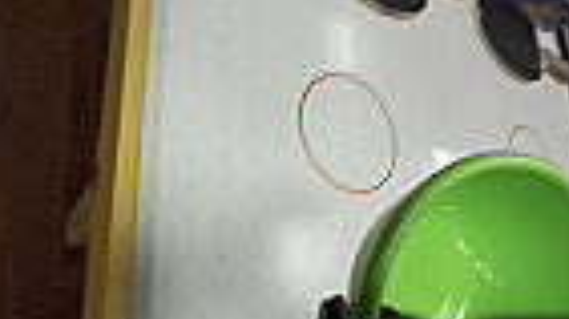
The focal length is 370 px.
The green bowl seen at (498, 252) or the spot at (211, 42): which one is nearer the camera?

Closer: the green bowl seen at (498, 252)

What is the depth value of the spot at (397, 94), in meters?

0.422m, roughly.

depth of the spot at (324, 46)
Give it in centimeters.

That's 37.7cm.

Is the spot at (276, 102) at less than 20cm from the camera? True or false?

False.

